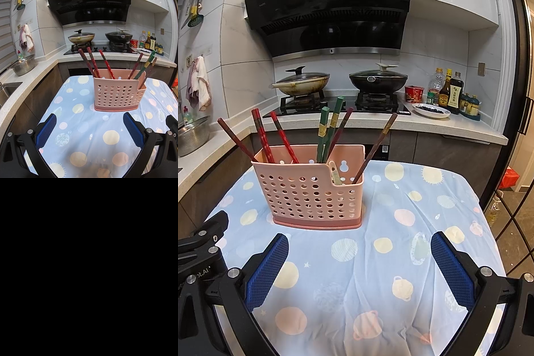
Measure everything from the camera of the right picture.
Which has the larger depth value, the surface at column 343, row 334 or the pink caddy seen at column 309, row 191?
The pink caddy seen at column 309, row 191
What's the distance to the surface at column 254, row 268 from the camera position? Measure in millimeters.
64 mm
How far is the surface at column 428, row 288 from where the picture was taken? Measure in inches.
9 in
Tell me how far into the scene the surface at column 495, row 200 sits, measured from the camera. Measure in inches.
38 in
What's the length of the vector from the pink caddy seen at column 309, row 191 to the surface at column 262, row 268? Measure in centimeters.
21 cm
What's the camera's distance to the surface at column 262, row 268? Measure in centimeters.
7 cm
